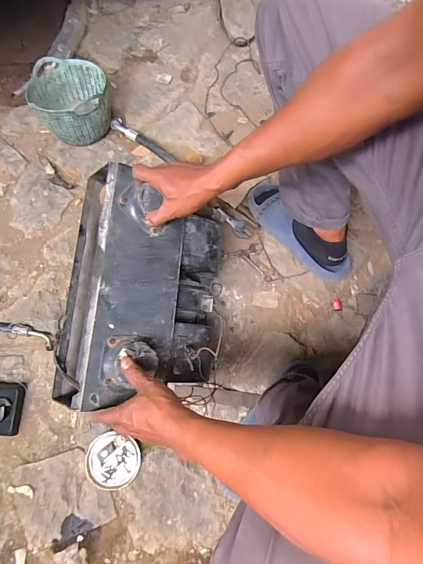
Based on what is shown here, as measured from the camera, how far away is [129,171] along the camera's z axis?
56.5 centimetres

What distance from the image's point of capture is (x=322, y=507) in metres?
0.235

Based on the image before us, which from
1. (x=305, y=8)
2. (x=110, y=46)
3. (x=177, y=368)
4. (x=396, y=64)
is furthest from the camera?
(x=110, y=46)

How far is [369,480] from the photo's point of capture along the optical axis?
0.232 metres

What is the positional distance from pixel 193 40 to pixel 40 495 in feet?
4.011

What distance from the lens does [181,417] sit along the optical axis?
1.237 feet

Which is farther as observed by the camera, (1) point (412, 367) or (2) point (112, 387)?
(2) point (112, 387)

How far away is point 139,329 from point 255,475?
12.36 inches

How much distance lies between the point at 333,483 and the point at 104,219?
18.25 inches

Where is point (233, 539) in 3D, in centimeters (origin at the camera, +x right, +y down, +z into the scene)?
(1.9, 22.5, 29.8)

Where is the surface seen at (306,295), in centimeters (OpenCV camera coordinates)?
(21.9, 3.2, 78.4)

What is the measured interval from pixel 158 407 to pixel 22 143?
33.66 inches

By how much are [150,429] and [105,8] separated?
1.220m

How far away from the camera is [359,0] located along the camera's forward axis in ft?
1.389

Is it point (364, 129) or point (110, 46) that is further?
point (110, 46)

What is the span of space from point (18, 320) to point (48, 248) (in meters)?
0.182

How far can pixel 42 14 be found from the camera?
108.3 cm

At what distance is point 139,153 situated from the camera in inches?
35.90

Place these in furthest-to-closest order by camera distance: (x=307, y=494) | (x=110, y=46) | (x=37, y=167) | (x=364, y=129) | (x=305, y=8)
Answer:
(x=110, y=46)
(x=37, y=167)
(x=305, y=8)
(x=364, y=129)
(x=307, y=494)

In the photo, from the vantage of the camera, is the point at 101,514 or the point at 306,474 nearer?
the point at 306,474

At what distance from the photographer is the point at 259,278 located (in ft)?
2.654

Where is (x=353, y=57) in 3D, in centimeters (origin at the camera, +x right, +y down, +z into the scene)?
(14.0, -22.2, 33.6)

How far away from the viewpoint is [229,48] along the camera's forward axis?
100.1cm
